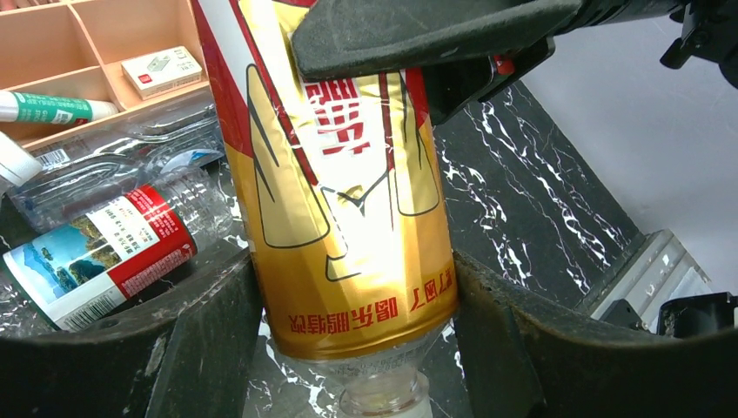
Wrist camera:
Is the bottle at column 90, row 263 lost if only the right half of the frame is kept?

yes

Would shoving the bottle at column 90, row 263 leftward bring it closer to the middle of the picture?

no

